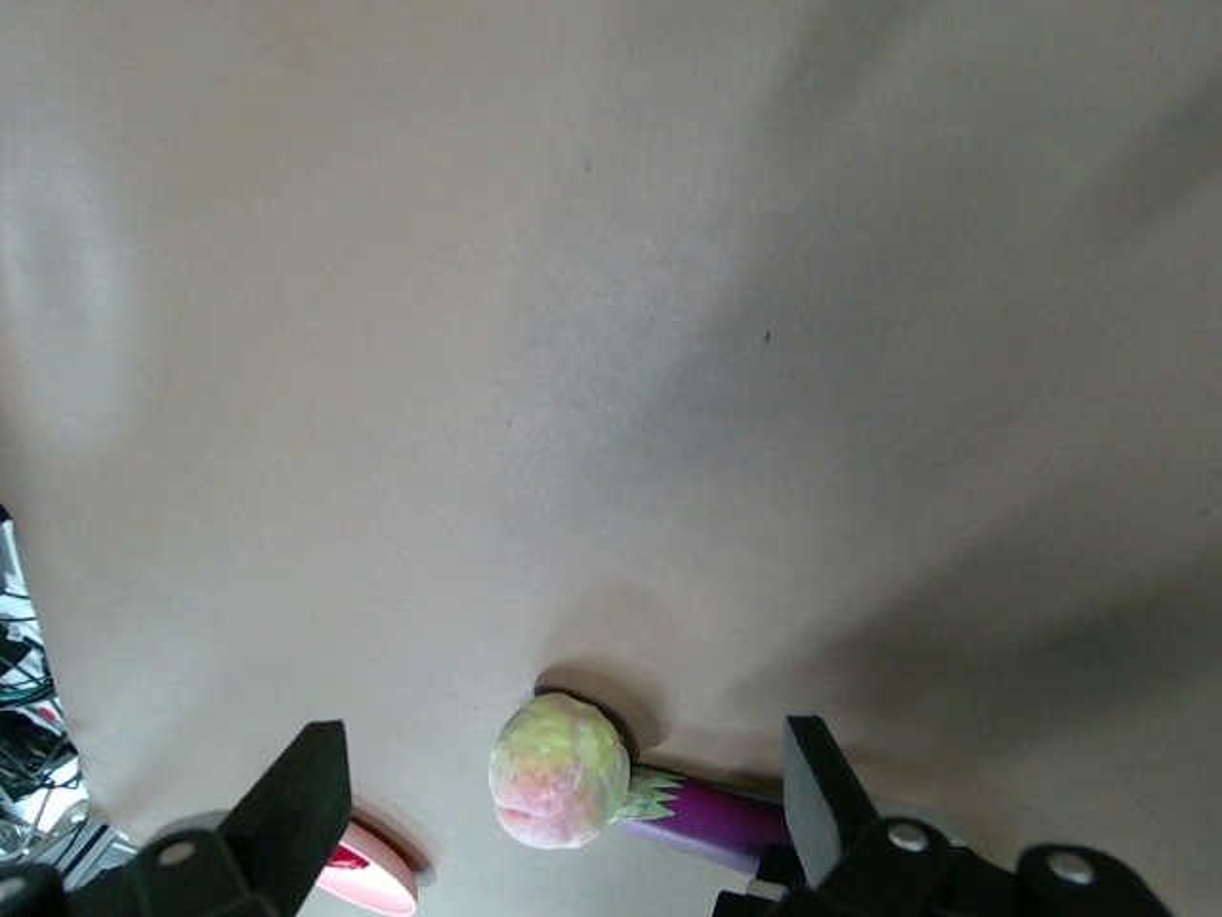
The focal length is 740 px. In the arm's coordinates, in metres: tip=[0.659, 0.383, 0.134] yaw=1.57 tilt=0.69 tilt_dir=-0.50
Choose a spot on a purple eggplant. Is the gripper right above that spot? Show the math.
Purple eggplant: pixel (711, 814)
Going straight down, the gripper lands at: (719, 400)
Offset right in the picture ≈ 0.024 m
Offset up in the picture ≈ -0.257 m
Picture right, in the arm's axes = (cos(yaw), sin(yaw)) = (cos(1.57), sin(1.57)) = (0.001, 1.000)
Picture up, in the arm's axes = (-sin(yaw), cos(yaw)) = (-1.000, 0.001)
Move = offset right × picture right + offset up × picture up = 0.024 × (0.001, 1.000) + (-0.257) × (-1.000, 0.001) = (0.257, 0.024) m
Target = tip + move = (0.659, 0.383) + (0.257, 0.024) = (0.916, 0.407) m
Length of the move = √(0.257² + 0.024²) = 0.258 m
Lined up (within 0.02 m)? 0.258 ≥ 0.02, so no
